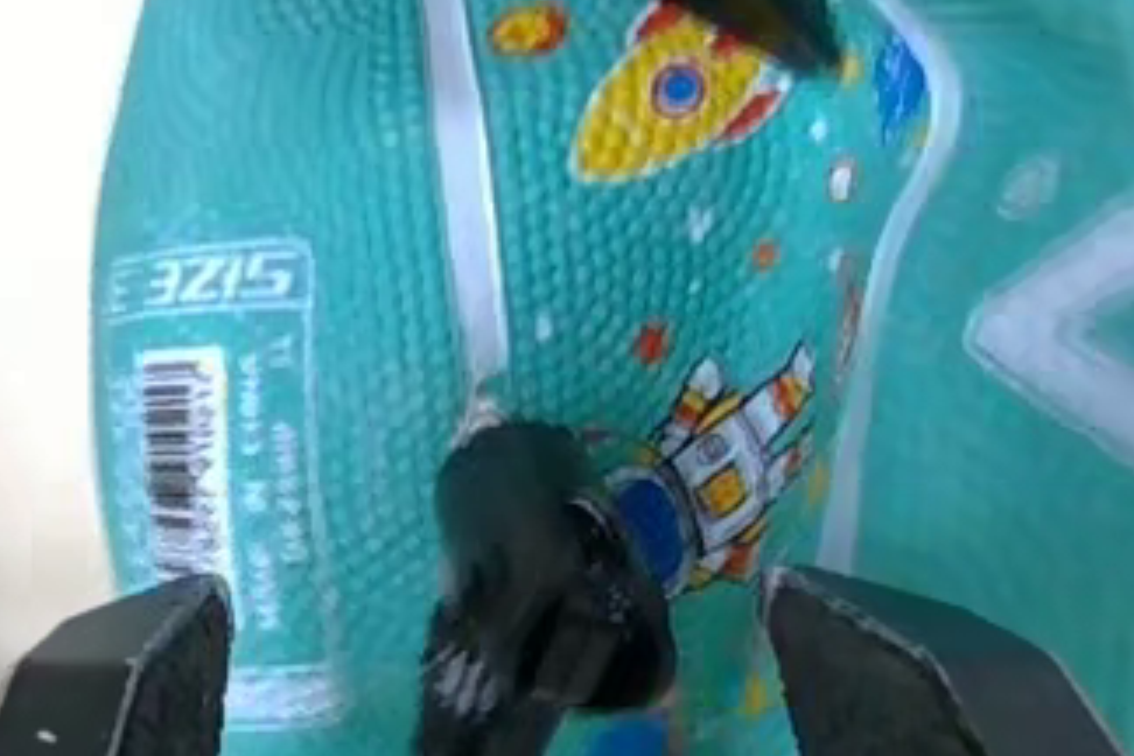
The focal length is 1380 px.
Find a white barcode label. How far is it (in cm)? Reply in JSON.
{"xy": [176, 383], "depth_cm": 16.6}
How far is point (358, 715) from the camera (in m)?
0.161
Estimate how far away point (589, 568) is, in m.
0.103
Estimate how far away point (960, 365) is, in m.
0.122
